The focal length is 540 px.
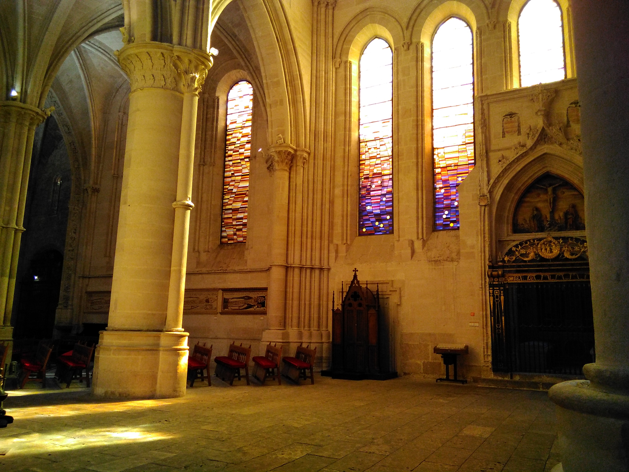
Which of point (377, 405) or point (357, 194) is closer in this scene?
point (377, 405)

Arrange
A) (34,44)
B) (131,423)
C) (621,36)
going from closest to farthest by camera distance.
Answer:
(621,36) → (131,423) → (34,44)

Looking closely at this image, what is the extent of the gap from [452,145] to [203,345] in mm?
8814

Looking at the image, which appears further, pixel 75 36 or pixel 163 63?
pixel 75 36

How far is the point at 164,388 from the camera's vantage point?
336 inches

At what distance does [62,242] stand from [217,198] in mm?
7724

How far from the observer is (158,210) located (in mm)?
9188

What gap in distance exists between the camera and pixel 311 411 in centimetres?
748

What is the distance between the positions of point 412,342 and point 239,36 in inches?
407

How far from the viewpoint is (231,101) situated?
1802cm

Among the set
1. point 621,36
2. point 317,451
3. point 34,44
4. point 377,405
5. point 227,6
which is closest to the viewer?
point 621,36

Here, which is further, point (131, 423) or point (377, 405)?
point (377, 405)

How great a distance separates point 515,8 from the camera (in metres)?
13.8

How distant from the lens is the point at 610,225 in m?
2.95

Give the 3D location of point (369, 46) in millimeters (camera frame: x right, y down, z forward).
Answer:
(1637, -5644, 16016)

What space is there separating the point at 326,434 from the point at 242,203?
1192cm

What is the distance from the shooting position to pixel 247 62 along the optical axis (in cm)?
1650

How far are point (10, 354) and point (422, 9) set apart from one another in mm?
13390

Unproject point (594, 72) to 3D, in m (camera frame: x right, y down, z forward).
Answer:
(1.65, -0.96, 3.17)

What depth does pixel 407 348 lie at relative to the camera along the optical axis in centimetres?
1333

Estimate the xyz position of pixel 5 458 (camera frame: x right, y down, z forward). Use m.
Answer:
(-2.59, 1.86, 4.51)

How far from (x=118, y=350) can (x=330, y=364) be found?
6902mm

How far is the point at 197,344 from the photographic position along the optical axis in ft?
37.0
